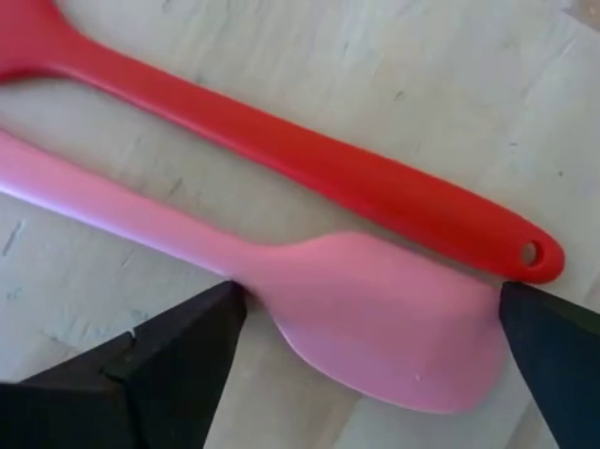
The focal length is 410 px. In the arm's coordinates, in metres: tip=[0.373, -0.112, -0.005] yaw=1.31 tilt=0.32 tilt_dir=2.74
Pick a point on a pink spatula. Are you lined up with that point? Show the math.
Pink spatula: pixel (383, 316)
Going straight down, the gripper lands at: (372, 298)
Offset right in the picture: about 0.000 m
Offset up in the picture: about -0.001 m
Picture right, in the arm's axes = (cos(yaw), sin(yaw)) = (cos(1.31), sin(1.31)) = (0.258, 0.966)
Picture up, in the arm's axes = (-sin(yaw), cos(yaw)) = (-0.966, 0.258)
Move = offset right * picture right + offset up * picture up = 0.000 * (0.258, 0.966) + (-0.001) * (-0.966, 0.258) = (0.001, 0.000) m
Goal = tip + move = (0.373, -0.112) + (0.001, 0.000) = (0.374, -0.112) m
Distance to move = sqrt(0.001^2 + 0.000^2) = 0.001 m
Lined up (within 0.02 m)? 0.001 < 0.02, so yes
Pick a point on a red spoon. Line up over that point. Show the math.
Red spoon: pixel (305, 161)
Going straight down, the gripper lands at: (372, 298)
Offset right in the picture: about -0.017 m
Offset up in the picture: about 0.034 m
Picture right, in the arm's axes = (cos(yaw), sin(yaw)) = (cos(1.31), sin(1.31)) = (0.258, 0.966)
Picture up, in the arm's axes = (-sin(yaw), cos(yaw)) = (-0.966, 0.258)
Move = offset right * picture right + offset up * picture up = -0.017 * (0.258, 0.966) + 0.034 * (-0.966, 0.258) = (-0.037, -0.008) m
Goal = tip + move = (0.373, -0.112) + (-0.037, -0.008) = (0.336, -0.120) m
Distance to move = sqrt((-0.037)^2 + (-0.008)^2) = 0.038 m
Lined up already (within 0.02 m)? 0.038 >= 0.02, so no
